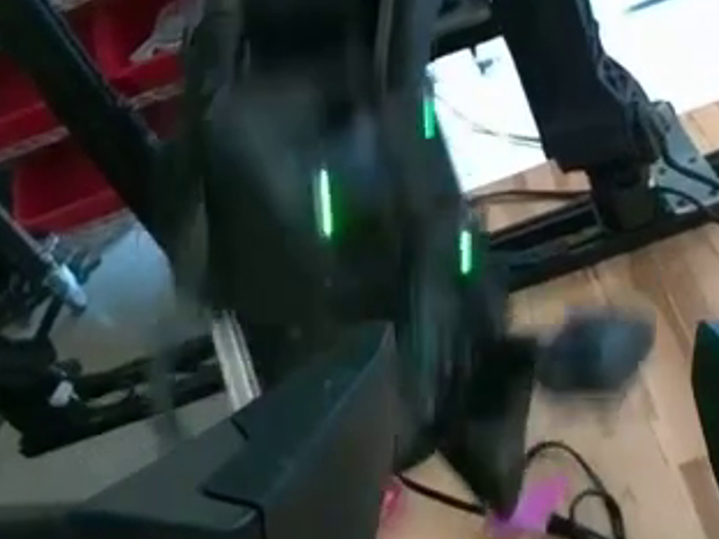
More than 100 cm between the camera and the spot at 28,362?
Nope.

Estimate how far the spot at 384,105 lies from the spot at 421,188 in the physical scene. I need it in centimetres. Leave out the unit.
3.3

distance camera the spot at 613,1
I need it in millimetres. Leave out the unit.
2838

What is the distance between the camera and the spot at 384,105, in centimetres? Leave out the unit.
26.3

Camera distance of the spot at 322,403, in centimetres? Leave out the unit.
7.9

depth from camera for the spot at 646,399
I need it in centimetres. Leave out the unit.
53.6

